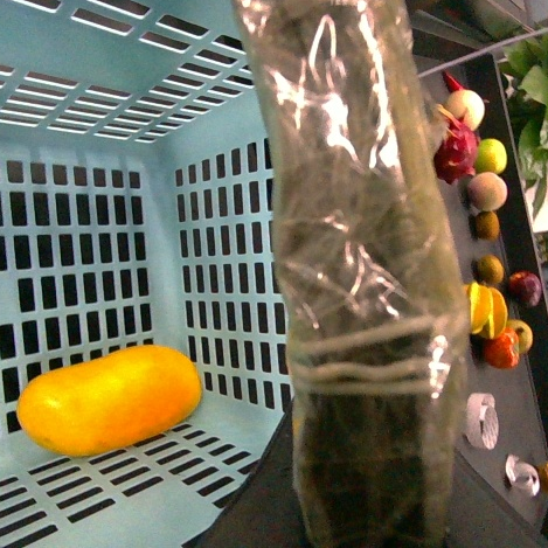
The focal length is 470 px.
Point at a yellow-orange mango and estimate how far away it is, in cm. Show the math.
Pixel: (109, 397)
Edge pixels: (97, 359), (124, 448)
Span in pixels = √((124 - 97)² + (448 - 359)²) = 93 px
Physical span ≈ 5.9 cm
Depth = focal length · physical span / span in pixels = 470 · 5.9 / 93 = 29.8 cm
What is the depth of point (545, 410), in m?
1.25
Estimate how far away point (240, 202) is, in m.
0.31
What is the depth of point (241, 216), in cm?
31.5
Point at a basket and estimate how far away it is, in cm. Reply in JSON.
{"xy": [42, 221], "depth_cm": 29.9}
